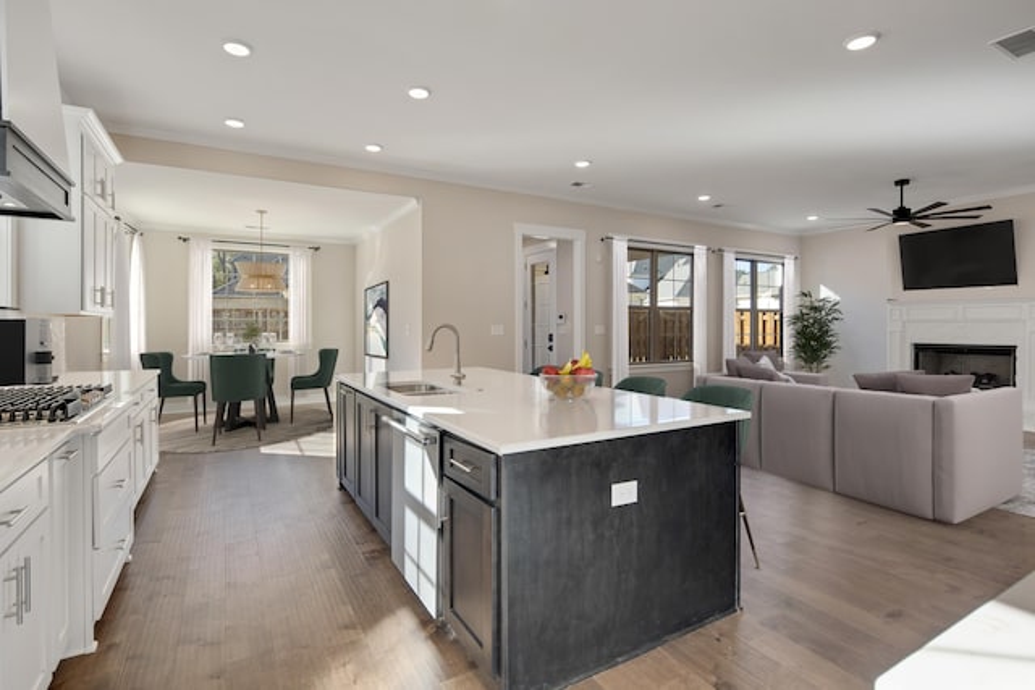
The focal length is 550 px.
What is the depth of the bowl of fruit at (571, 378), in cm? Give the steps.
Edge pixels: (544, 388), (595, 370)
Physical size: about 25.8 cm
Size in the image = sqrt((595 - 544)^2 + (388 - 370)^2) = 54 px
Distance = focal length * physical size / size in the image = 550 * 25.8 / 54 = 262.8 cm
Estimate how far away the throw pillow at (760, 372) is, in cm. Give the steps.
Edge pixels: (737, 369), (779, 374)
Physical size: about 37.3 cm
Size in the image = sqrt((779 - 737)^2 + (374 - 369)^2) = 42 px
Distance = focal length * physical size / size in the image = 550 * 37.3 / 42 = 488.5 cm
